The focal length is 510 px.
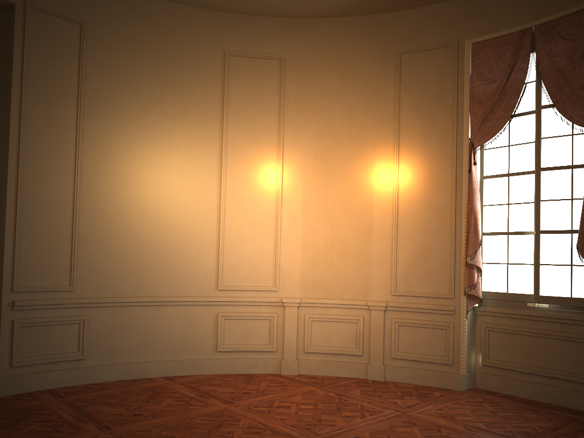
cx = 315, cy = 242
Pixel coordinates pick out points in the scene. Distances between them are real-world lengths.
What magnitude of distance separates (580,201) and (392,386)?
2660 mm

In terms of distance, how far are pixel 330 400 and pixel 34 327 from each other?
9.77 ft

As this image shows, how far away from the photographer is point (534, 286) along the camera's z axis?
5100 mm

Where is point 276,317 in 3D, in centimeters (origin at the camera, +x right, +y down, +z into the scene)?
(-45, 89, 594)

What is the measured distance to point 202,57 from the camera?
233 inches

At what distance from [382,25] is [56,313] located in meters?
4.77

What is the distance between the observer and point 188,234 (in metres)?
5.81

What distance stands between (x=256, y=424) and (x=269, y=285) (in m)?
2.11

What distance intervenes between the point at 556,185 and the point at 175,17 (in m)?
4.52

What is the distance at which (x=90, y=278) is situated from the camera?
530 cm

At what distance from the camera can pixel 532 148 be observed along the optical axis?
5.19m

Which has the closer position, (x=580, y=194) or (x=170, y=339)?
(x=580, y=194)

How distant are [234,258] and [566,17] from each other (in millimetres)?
4229

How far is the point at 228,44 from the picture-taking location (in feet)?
19.7

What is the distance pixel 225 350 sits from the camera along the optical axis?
586 centimetres

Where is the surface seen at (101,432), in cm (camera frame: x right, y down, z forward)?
(-162, 144, 383)

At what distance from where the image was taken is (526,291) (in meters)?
5.18

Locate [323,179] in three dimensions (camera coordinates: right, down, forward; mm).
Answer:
(99, -748, 6008)

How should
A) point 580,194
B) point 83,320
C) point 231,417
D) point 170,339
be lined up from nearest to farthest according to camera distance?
point 231,417 → point 580,194 → point 83,320 → point 170,339

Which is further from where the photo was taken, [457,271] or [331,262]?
[331,262]

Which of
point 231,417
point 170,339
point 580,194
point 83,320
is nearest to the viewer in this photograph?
point 231,417

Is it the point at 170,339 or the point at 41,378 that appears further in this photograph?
the point at 170,339

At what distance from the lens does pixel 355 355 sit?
586cm
